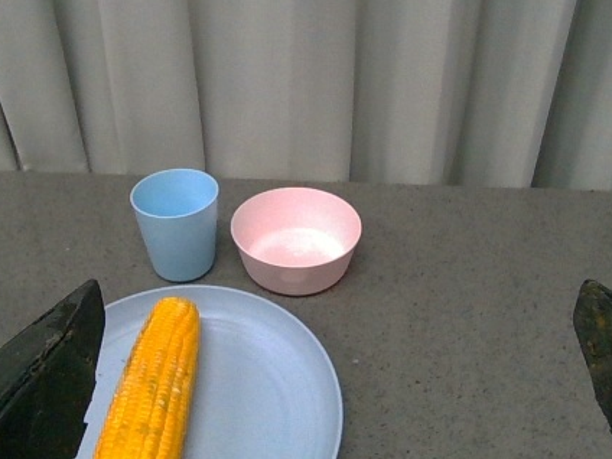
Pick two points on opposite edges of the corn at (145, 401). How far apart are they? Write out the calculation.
Physical span ≈ 4.9 cm
Edges: (115, 396), (190, 410)
Span in the image = √((190 − 115)² + (410 − 396)²) = 76 px
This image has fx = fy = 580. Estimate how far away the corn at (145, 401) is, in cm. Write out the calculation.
Depth = focal length × physical span / span in the image = 580 × 4.9 / 76 = 37.4 cm
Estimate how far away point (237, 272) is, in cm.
54.3
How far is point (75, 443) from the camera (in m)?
0.090
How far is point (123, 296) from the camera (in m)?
0.517
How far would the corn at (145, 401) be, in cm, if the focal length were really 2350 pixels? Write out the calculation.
Depth = focal length × physical span / span in the image = 2350 × 4.9 / 76 = 151.5 cm
